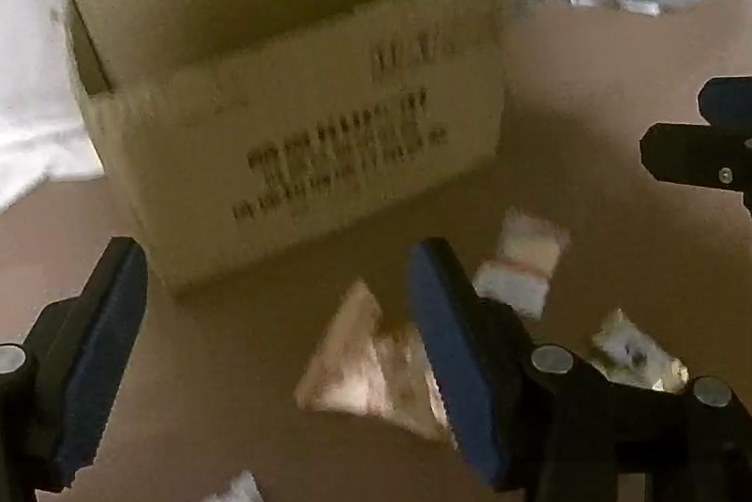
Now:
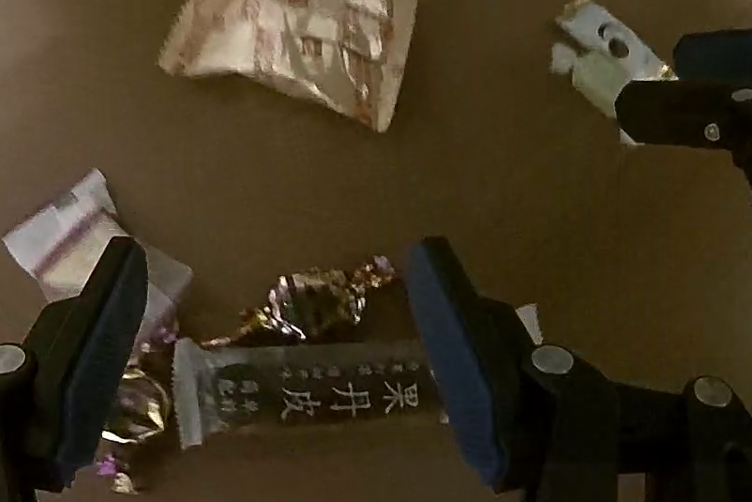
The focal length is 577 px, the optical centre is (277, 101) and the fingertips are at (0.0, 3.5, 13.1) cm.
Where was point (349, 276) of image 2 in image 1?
out of view
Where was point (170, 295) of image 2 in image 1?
out of view
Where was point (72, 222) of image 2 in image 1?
out of view
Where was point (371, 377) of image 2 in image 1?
out of view
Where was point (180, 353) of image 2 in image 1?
out of view
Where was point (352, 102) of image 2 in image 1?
[435, 430]
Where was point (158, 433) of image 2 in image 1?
out of view
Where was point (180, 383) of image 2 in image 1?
out of view
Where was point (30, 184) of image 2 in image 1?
[193, 477]
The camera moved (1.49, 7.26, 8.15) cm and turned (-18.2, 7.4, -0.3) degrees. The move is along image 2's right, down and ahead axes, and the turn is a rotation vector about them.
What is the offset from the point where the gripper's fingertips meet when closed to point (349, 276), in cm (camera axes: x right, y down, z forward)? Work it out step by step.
Match in image 1: out of view, so can't triangulate
Depth by eye ≈ 16.2 cm
Right of the camera ≈ 2.1 cm
Down from the camera ≈ 5.1 cm
Offset = (right, down, depth) - fingertips = (2.1, 5.1, 16.2) - (0.0, 3.5, 13.1) = (2.1, 1.6, 3.1) cm
Between the fingers? no
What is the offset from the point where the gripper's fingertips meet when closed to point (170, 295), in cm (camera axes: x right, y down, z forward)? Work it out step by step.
Match in image 1: out of view, so can't triangulate
Depth by eye ≈ 16.4 cm
Right of the camera ≈ -3.2 cm
Down from the camera ≈ 5.8 cm
Offset = (right, down, depth) - fingertips = (-3.2, 5.8, 16.4) - (0.0, 3.5, 13.1) = (-3.2, 2.3, 3.3) cm
Between the fingers? no
